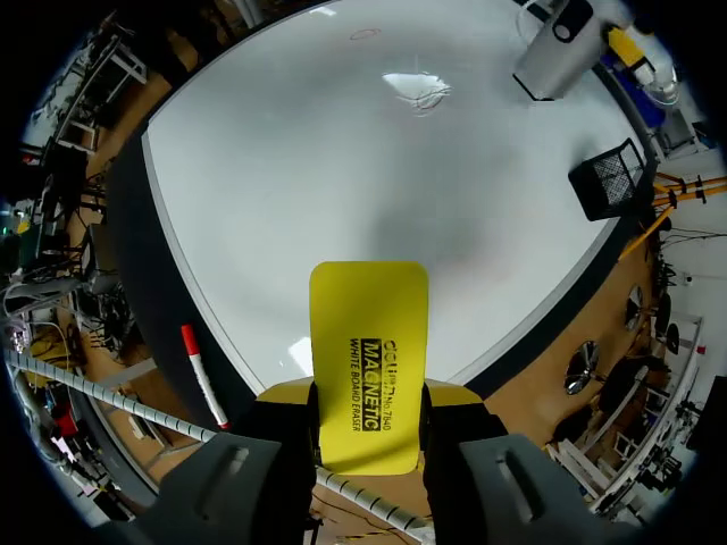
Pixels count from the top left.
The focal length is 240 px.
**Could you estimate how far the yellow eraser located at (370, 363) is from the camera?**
8.7 cm

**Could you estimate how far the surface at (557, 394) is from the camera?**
23.7 cm

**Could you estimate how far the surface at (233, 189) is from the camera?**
21.3 cm

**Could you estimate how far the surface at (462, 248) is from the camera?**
21.5 cm

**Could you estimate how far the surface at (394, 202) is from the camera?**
21.3 cm

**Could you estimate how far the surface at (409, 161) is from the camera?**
21.1 cm

